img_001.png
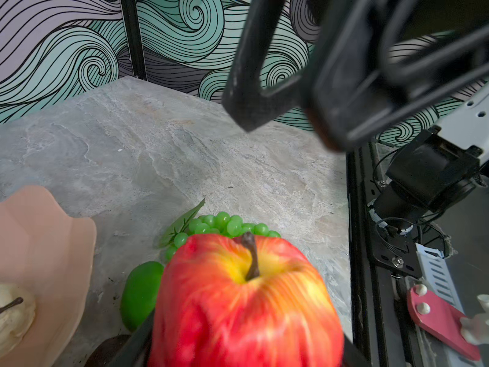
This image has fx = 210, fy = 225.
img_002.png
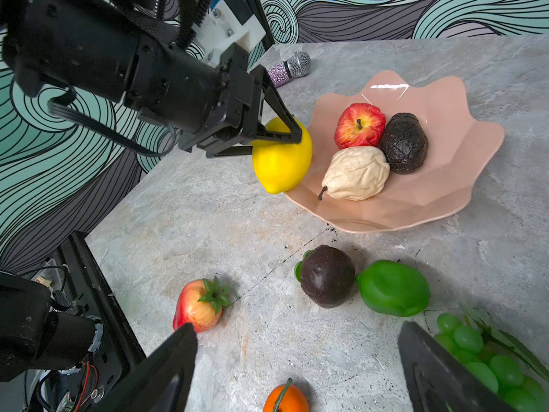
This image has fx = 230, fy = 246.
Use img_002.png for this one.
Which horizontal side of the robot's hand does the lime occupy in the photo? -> right
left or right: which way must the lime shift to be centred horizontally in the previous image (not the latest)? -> right
